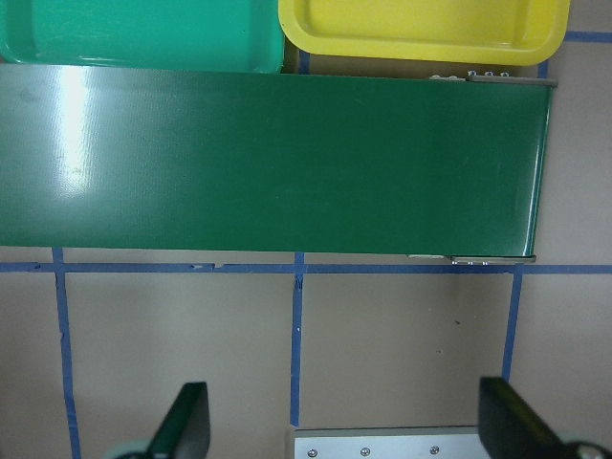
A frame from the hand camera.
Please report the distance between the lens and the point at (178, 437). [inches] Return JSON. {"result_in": 4.5}
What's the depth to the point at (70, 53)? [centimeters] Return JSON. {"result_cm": 41.1}
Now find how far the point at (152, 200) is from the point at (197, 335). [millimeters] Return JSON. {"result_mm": 168}
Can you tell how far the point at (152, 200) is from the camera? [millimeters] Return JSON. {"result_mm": 375}
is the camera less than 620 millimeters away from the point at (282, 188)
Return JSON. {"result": true}
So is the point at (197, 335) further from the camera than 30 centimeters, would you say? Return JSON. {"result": true}
